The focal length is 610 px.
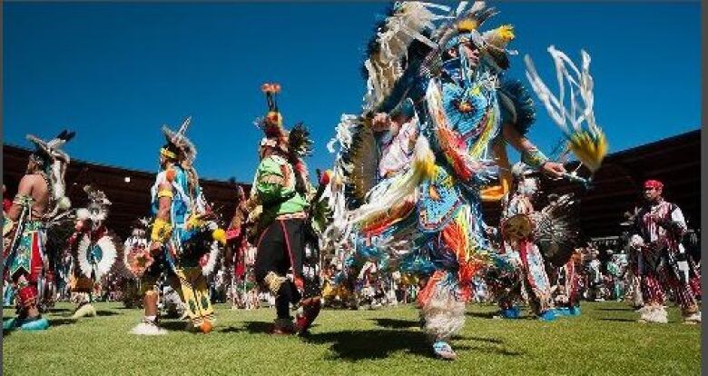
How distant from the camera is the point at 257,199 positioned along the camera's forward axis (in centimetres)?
589

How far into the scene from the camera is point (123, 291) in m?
13.6

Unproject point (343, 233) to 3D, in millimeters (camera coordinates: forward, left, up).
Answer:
(4066, 69, -305)

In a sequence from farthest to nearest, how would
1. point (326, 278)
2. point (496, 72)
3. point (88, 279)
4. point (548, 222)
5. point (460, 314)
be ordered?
point (88, 279) → point (548, 222) → point (326, 278) → point (496, 72) → point (460, 314)

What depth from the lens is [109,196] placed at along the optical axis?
23.4 meters

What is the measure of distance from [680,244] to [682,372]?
16.8 feet

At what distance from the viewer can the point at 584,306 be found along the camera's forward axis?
12352mm

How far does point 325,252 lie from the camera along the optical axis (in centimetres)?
442

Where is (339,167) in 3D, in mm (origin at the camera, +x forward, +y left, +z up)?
(5312, 122, 177)

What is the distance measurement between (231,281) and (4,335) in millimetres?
7789

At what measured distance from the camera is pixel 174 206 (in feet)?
19.9

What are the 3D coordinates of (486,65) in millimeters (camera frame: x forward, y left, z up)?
(4578, -989, 914)

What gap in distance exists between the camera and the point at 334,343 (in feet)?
15.8

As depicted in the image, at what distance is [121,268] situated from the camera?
11195mm

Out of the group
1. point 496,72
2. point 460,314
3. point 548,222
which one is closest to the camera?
point 460,314

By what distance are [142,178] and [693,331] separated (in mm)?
20342

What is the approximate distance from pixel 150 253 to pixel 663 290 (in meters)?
6.11

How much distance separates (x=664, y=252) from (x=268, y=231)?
5.16 metres

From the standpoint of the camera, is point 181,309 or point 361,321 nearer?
point 361,321

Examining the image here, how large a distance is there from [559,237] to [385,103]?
3745mm

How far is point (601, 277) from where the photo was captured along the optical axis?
1927 cm

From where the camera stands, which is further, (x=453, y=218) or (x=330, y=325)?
(x=330, y=325)
